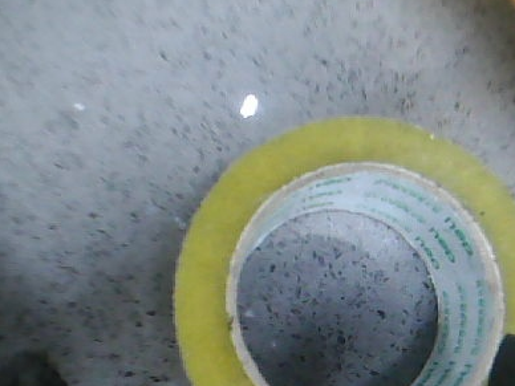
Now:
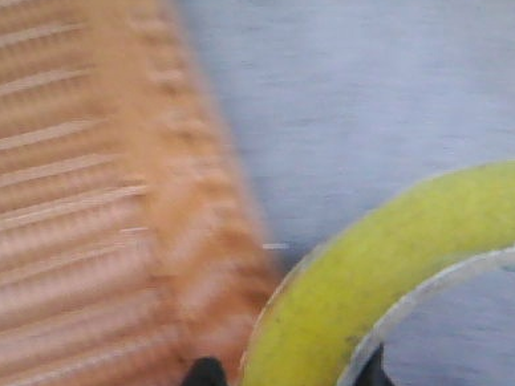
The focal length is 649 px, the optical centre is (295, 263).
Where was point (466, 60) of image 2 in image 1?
out of view
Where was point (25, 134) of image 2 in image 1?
out of view
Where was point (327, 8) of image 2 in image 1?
out of view
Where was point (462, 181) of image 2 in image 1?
moved
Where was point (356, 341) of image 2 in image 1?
moved
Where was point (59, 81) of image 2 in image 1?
out of view
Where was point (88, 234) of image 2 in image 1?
out of view
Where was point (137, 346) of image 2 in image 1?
out of view
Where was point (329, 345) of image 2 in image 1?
moved
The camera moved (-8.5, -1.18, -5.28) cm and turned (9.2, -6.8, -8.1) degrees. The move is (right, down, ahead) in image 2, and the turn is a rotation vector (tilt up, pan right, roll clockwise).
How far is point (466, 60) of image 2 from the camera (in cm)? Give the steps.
Same point in image 1: out of view, so can't triangulate
Depth by eye: about 33.3 cm
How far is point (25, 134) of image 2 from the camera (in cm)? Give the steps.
Same point in image 1: out of view, so can't triangulate
Depth by eye: about 29.5 cm
